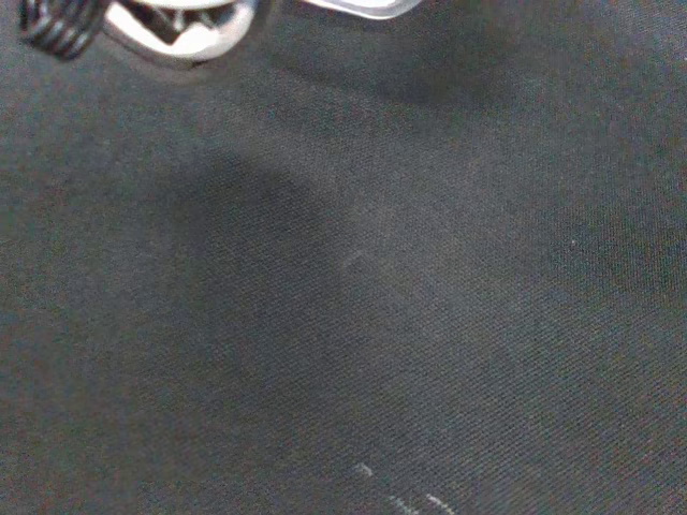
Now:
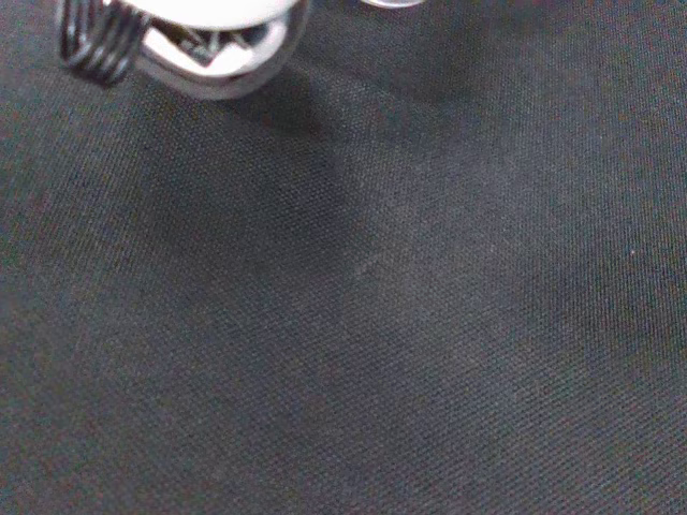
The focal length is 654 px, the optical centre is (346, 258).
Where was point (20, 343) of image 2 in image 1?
[74, 331]
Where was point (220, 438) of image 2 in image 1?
[236, 402]
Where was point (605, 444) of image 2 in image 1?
[544, 400]
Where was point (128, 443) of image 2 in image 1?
[164, 408]
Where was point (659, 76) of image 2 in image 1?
[604, 84]
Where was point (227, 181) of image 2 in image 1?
[233, 191]
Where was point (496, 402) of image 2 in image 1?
[457, 369]
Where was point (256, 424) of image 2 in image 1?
[264, 390]
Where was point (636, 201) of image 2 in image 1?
[578, 197]
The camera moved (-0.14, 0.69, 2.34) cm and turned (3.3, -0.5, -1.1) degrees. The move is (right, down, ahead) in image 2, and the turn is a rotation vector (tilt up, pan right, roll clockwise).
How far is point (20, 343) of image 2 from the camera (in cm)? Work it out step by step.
In image 1: (74, 331)
Lens distortion: small
With the camera's turn undone = (74, 331) rotated by (-3.3, 0.5, 1.1) degrees = (77, 364)
Parallax in x = 77 - 20 = 57 px
Pixels from centre = 77 - 346 = -269 px
Depth = (focal length · move right - pixels from centre · move ahead) / parallax = (654 · (-0.14) - (-269) · 2.34) / 57 = (-91.56 - (-629.46)) / 57 = 537.9 / 57 = 9.4 cm
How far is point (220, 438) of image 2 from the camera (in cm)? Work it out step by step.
In image 1: (236, 402)
Lens distortion: small
With the camera's turn undone = (236, 402) rotated by (-3.3, 0.5, 1.1) degrees = (237, 440)
Parallax in x = 237 - 220 = 17 px
Pixels from centre = 237 - 346 = -109 px
Depth = (focal length · move right - pixels from centre · move ahead) / parallax = (654 · (-0.14) - (-109) · 2.34) / 17 = (-91.56 - (-255.06)) / 17 = 163.5 / 17 = 9.6 cm
